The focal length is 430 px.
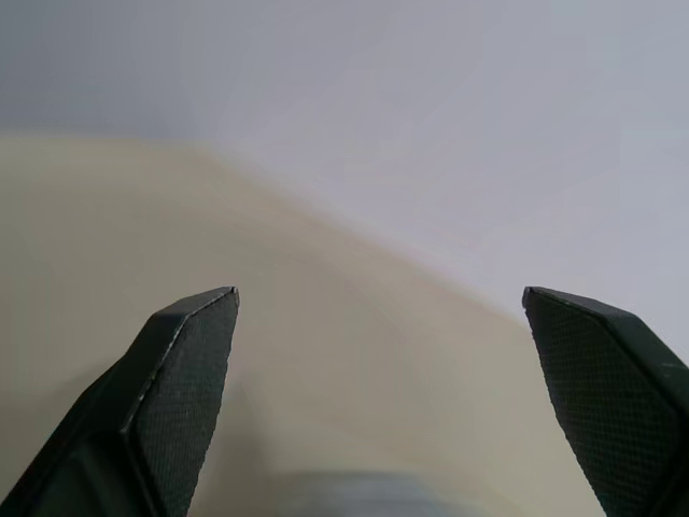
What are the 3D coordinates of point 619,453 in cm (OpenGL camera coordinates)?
(4.5, -3.1, -6.7)

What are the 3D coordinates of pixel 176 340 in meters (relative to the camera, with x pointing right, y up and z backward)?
(-0.028, -0.013, -0.069)

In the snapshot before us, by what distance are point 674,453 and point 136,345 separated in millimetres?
81

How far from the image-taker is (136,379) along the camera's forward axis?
0.062 metres

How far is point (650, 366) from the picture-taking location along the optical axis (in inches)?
2.50

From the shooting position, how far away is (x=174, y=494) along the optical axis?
0.068 m

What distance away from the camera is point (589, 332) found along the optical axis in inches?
3.01

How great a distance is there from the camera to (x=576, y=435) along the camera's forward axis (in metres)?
0.080

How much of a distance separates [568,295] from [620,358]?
0.095ft

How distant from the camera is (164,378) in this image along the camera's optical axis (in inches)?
2.54

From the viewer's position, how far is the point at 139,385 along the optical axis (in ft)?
0.200

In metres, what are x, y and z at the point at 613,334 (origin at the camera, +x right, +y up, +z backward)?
(0.046, -0.013, -0.071)

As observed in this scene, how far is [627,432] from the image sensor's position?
66mm

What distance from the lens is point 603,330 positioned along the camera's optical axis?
0.073m
